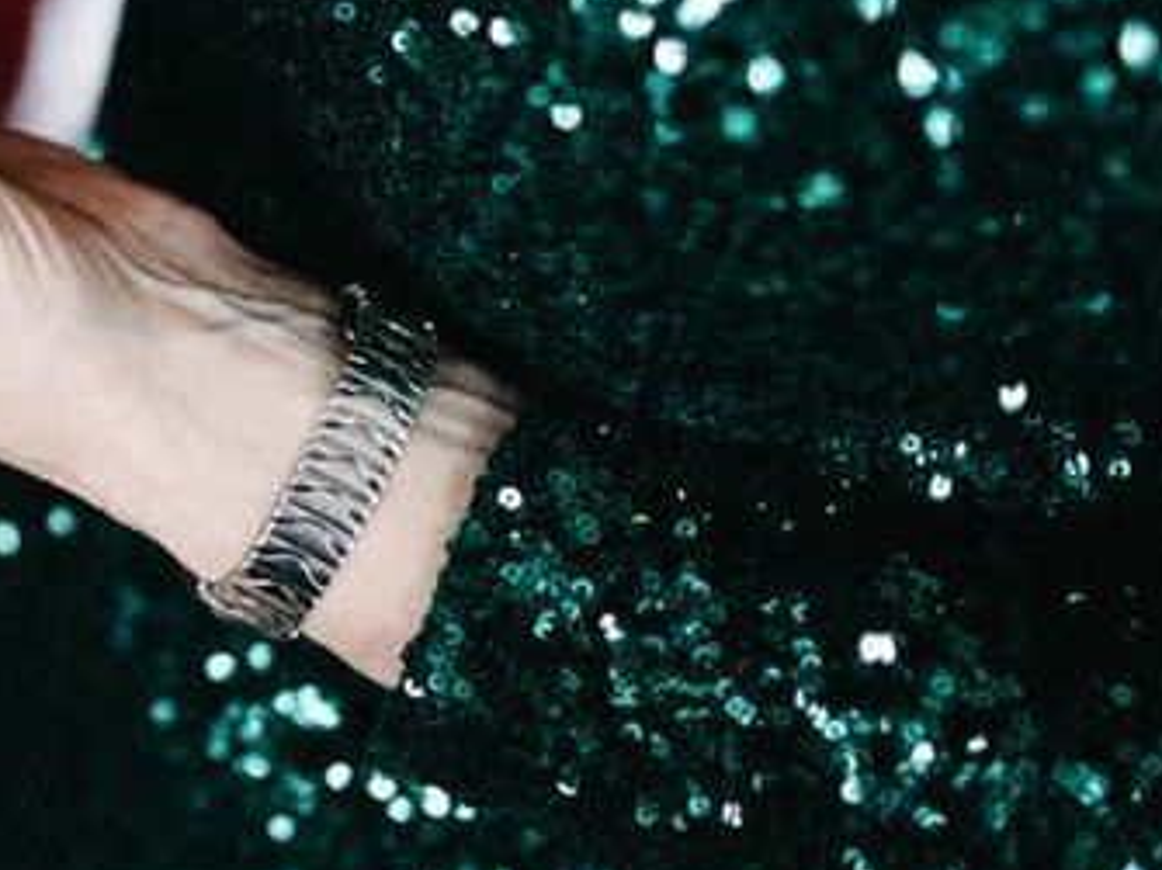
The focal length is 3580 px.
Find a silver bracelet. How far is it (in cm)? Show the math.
Pixel: (334, 473)
Endpoints: (254, 629), (411, 324)
Apparent size = √((411 − 254)² + (629 − 324)²) = 343 px
Actual size ≈ 5.7 cm
Distance from the camera = focal length × actual size ÷ apparent size = 3580 × 5.7 ÷ 343 = 59.5 cm
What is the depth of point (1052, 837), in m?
0.542
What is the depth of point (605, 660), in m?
0.560
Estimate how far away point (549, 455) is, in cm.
56.8
